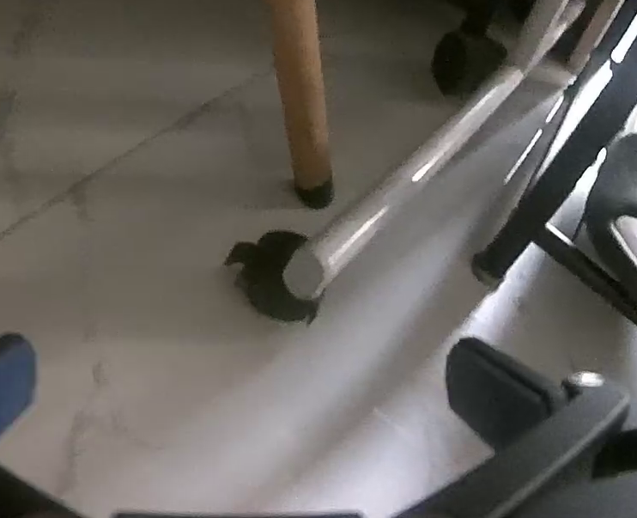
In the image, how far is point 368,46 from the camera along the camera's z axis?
1.799 ft

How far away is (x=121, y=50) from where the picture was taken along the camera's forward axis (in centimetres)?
45.1

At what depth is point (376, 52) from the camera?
0.55 meters

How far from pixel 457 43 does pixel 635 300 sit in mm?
268

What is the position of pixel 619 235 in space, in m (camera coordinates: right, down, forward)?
(0.189, -0.010, 0.369)

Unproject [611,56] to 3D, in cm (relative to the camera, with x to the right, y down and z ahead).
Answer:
(30.1, -19.3, 57.4)

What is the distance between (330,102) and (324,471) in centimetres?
28.4

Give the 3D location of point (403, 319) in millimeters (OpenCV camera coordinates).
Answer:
(53, 38, 390)

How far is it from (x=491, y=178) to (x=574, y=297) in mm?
116

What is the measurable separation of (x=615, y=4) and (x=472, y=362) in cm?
56.0

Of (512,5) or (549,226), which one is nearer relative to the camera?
(549,226)

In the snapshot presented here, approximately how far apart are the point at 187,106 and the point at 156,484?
0.26 meters

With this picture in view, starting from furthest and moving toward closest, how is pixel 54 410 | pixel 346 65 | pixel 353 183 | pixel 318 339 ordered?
pixel 346 65 → pixel 353 183 → pixel 318 339 → pixel 54 410

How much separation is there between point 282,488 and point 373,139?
0.27 m

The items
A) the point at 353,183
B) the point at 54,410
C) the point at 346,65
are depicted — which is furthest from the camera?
the point at 346,65

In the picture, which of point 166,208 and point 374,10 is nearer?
point 166,208

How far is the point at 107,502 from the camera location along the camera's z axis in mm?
275

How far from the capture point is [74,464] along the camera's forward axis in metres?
0.28

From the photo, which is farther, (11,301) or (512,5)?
(512,5)

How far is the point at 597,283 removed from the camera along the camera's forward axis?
38.1cm

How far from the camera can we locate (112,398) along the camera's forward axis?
0.31 metres

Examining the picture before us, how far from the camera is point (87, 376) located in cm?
30.8

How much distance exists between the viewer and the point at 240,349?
1.133 ft
